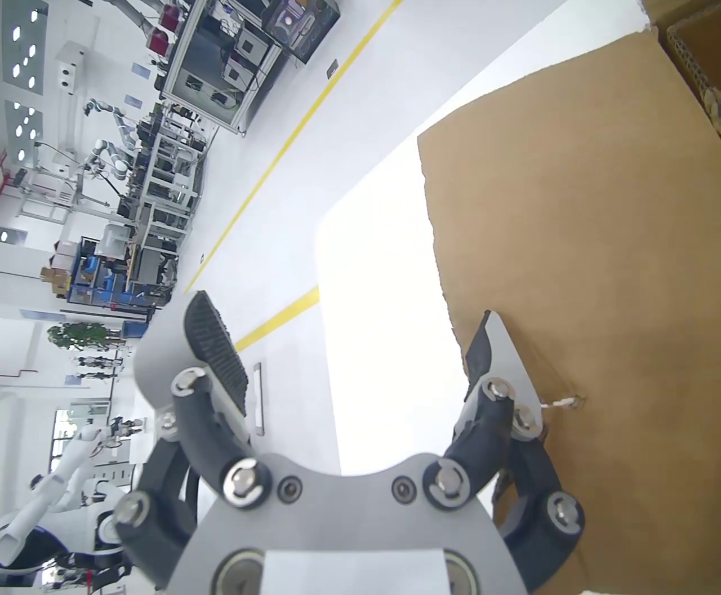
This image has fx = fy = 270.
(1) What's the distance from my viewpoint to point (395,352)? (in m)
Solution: about 0.382 m
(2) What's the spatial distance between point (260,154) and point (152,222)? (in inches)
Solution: about 112.2 in
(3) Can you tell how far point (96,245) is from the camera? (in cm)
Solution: about 516.0 cm
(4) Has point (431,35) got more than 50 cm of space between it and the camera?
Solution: yep
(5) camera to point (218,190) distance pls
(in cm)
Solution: about 349.9 cm
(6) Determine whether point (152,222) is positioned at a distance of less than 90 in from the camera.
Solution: nope
